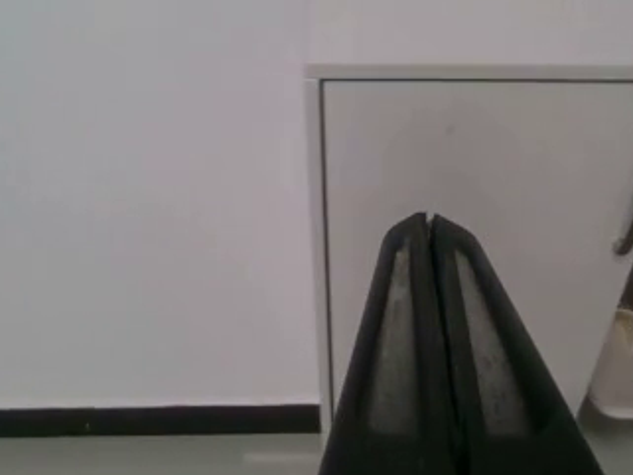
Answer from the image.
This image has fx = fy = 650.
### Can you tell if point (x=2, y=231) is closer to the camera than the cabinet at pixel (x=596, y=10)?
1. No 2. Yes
1

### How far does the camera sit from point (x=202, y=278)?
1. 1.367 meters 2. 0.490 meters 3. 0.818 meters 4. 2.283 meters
3

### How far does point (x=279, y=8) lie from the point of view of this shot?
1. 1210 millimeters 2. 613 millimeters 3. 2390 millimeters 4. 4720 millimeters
2

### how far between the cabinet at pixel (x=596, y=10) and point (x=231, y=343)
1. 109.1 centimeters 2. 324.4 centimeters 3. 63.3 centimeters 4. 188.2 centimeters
3

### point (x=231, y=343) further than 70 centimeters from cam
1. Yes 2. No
1

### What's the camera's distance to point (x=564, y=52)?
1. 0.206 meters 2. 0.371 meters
2

